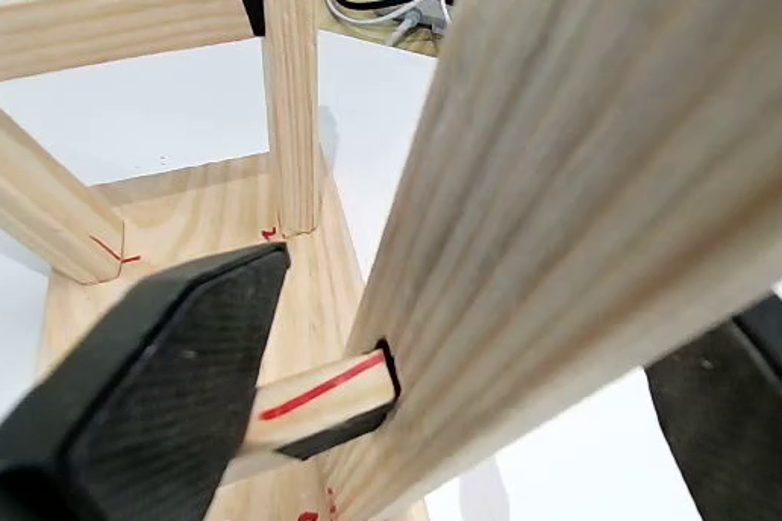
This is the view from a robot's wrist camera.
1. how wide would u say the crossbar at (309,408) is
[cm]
1.5 cm
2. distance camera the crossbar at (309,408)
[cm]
8.4 cm
